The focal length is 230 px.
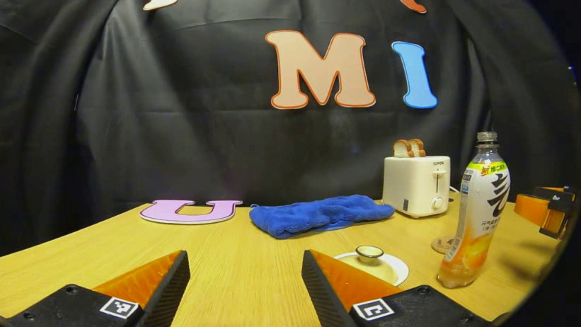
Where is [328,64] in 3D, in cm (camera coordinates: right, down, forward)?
(14.3, -38.3, 70.6)

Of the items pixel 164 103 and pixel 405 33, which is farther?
pixel 405 33

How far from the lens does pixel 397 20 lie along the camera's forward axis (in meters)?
0.742

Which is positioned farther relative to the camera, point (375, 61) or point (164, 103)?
point (375, 61)

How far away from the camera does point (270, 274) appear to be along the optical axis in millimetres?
279

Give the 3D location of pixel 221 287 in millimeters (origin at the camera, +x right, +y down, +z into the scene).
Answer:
(-76, 177, 232)

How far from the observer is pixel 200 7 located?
2.110 ft

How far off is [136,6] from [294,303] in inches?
49.85

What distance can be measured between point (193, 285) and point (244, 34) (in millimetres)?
822

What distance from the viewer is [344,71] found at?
719 millimetres

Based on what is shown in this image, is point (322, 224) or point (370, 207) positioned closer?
point (322, 224)

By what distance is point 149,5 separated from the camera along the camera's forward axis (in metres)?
0.621

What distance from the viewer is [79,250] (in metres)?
0.222

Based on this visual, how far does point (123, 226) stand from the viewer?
15.25 inches

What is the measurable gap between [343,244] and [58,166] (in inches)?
37.24

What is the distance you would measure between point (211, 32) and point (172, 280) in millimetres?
855

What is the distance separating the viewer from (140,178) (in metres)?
0.662

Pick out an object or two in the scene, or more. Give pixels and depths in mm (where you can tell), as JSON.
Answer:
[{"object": "capless water bottle", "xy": [475, 213]}, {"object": "blue cloth", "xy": [320, 214], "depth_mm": 482}]
